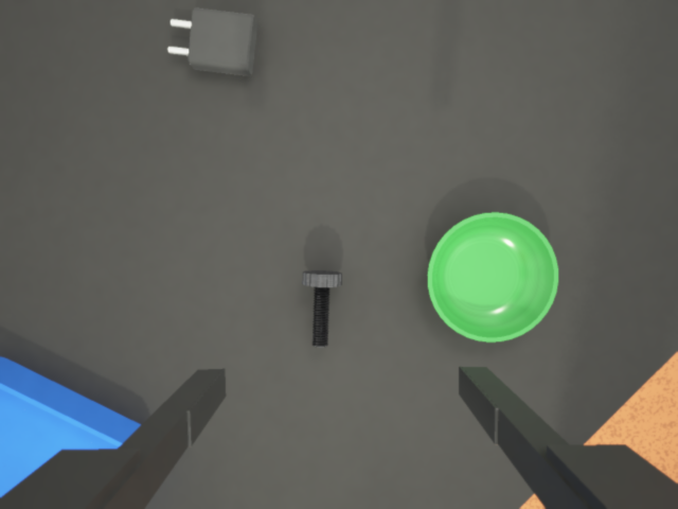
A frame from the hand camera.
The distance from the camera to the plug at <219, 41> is 260 millimetres.
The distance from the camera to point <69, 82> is 277 millimetres.
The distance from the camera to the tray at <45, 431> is 290 millimetres.
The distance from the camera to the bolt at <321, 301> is 264 millimetres.
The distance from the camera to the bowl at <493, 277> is 277 millimetres.
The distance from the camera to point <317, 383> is 287 millimetres.
